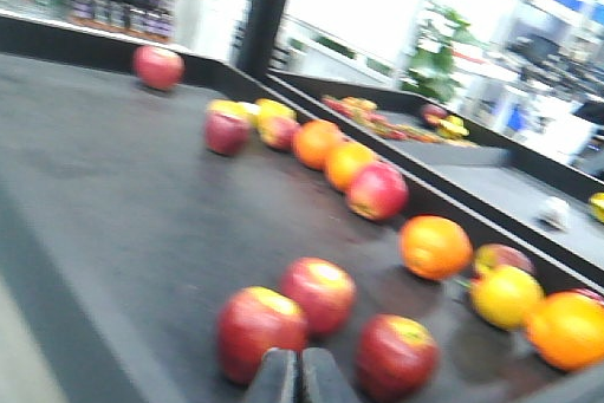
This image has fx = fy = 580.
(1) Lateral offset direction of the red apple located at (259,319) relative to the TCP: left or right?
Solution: Left
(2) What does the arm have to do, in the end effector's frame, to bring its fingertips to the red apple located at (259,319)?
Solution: 1.1 inches to the left; 6.3 inches down; 13.1 inches forward
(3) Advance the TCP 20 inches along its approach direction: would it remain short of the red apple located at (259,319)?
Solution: No
